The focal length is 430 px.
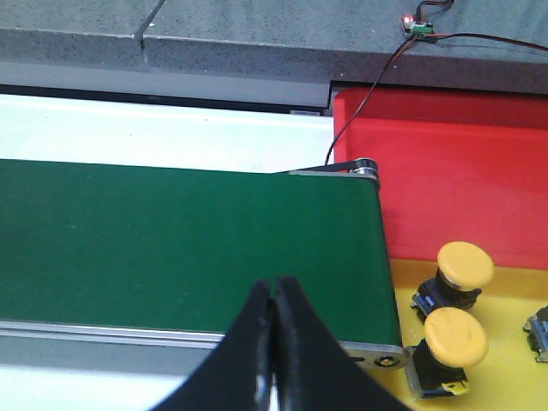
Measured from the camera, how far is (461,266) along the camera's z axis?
29.9 cm

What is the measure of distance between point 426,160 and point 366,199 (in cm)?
17.1

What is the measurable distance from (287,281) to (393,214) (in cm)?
33.6

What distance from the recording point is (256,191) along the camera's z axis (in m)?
0.355

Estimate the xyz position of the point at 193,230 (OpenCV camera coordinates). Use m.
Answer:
(-0.062, 0.019, 0.327)

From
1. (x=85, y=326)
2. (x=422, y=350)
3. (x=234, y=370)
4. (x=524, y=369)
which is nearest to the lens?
(x=234, y=370)

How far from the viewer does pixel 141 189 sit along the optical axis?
35.4 cm

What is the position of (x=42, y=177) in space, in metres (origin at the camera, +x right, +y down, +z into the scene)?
(-0.194, -0.023, 0.361)

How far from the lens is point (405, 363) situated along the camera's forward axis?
275 mm

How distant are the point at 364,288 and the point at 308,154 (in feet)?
0.758

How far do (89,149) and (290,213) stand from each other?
0.931 feet

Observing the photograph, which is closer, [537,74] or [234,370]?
[234,370]

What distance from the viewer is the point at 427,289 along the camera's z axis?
33.0 cm

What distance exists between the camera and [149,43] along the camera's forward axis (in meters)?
0.482

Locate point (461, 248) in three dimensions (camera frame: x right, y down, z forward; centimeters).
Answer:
(13.4, 3.1, 30.9)

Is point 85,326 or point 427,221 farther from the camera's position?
point 427,221

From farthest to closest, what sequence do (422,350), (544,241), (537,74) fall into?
1. (537,74)
2. (544,241)
3. (422,350)

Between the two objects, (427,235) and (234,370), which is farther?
(427,235)

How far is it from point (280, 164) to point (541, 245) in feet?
0.880

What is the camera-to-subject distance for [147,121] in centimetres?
53.1

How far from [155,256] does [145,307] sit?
0.131 feet

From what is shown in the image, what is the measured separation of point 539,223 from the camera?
42.3cm

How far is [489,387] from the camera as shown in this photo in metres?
0.319
